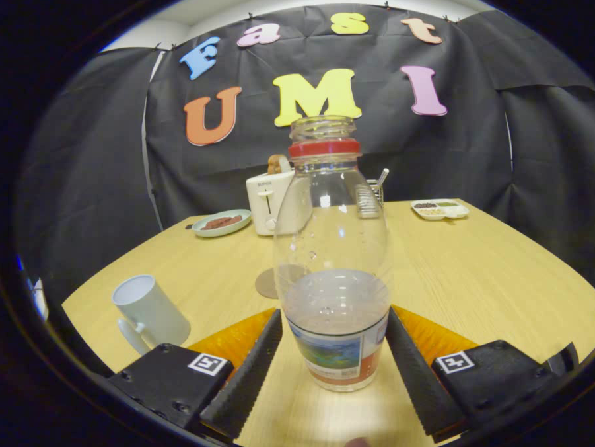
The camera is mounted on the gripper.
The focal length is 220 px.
Operator: Which has more distance from the camera: the round brown coaster at (269, 282) or the white snack tray at (440, 209)? Tell me briefly.
Robot: Looks like the white snack tray.
Operator: If you measured from the camera, would the white toaster at (271, 202) or the wooden table at (483, 280) be closer? Tell me briefly.
Robot: The closer one is the wooden table.
Operator: Along the viewing direction, how far away is the green plate at (210, 233)? [centimeters] Tell me briefly.
Robot: Close to 62.4cm.
Operator: Is the camera closer to point (444, 274) than to point (475, 135)?
Robot: yes
Operator: How far from the camera would you say point (253, 331) is? [centimeters] Tell me briefly.
Robot: Somewhere near 11.5cm.
Operator: Find the distance between point (271, 268) and the camera. [centimeters] Tell me briefly.
Robot: Maybe 39.6cm.
